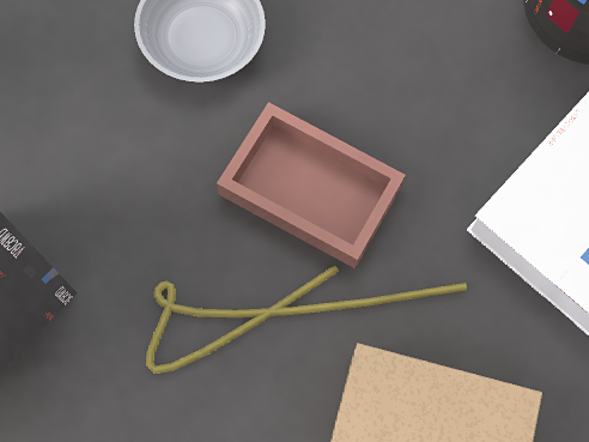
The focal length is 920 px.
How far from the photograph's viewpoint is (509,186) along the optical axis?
0.543 m

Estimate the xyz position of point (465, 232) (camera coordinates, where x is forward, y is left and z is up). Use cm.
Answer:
(56.5, -10.6, -0.7)

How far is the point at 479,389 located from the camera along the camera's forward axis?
50.1 cm

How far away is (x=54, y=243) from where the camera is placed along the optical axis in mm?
561

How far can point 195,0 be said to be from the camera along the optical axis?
60.7 centimetres

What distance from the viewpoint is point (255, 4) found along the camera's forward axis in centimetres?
59.0

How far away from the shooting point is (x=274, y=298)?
1.809ft

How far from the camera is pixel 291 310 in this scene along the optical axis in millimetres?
544

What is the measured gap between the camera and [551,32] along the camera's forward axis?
58.4 cm

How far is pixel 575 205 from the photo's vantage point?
540 millimetres
